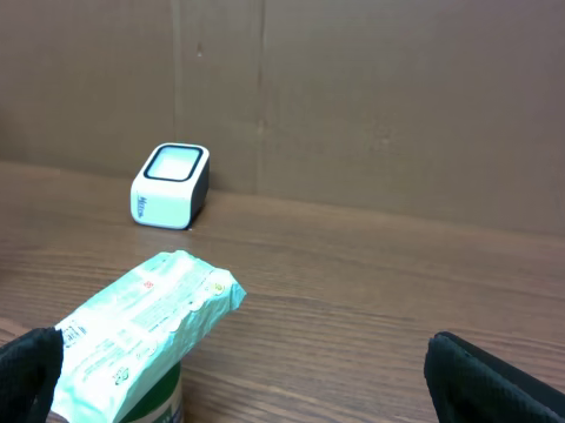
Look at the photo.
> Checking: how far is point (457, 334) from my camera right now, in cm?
38.0
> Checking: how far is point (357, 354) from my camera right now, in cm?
34.4
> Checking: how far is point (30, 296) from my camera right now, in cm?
37.1
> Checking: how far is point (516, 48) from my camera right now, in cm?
50.1
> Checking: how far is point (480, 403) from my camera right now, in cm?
7.8
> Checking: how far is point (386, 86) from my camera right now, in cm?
54.6
